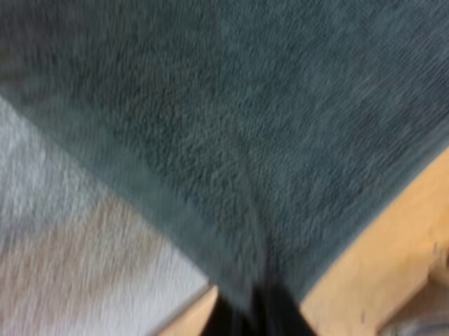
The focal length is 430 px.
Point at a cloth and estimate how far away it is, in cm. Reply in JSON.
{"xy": [261, 125], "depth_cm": 14.1}
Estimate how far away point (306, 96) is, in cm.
14.6
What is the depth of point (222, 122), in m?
0.136
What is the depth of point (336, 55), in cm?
14.8
